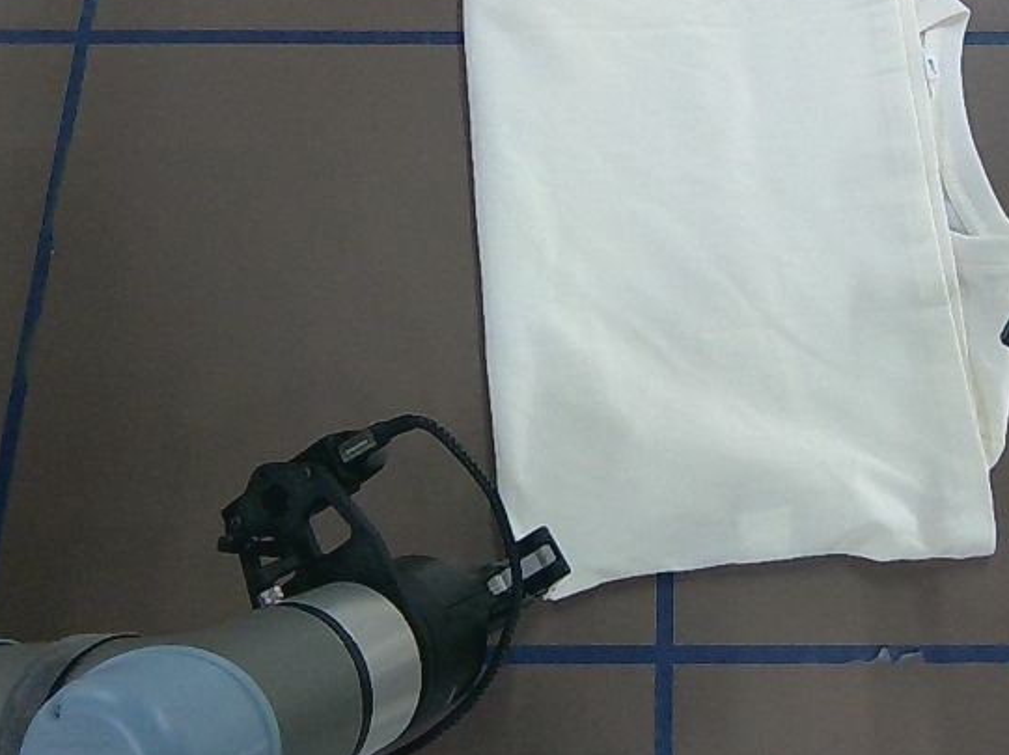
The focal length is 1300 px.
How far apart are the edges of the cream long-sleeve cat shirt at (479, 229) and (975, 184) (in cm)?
32.3
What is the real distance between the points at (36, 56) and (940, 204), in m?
0.620
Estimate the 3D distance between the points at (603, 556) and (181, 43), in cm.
45.3
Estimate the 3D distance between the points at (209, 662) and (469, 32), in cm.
50.3
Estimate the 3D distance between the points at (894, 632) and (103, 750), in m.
0.457
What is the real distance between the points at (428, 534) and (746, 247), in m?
0.263
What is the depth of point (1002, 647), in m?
0.761
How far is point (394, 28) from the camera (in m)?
0.897
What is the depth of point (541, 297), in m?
0.818
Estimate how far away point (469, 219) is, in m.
0.842
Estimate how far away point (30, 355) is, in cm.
81.9
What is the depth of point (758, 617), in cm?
76.5
